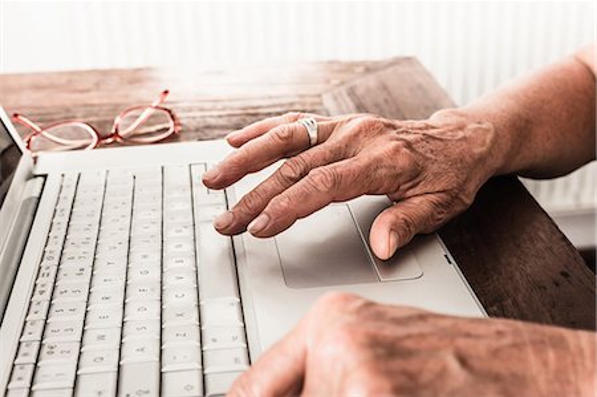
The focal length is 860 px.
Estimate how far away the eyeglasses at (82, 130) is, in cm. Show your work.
Edge pixels: (24, 139), (176, 115)
Real size ≈ 18.6 cm
Size in the image = √((176 - 24)² + (139 - 115)²) = 154 px
Distance from the camera = focal length × real size / size in the image = 860 × 18.6 / 154 = 103.9 cm
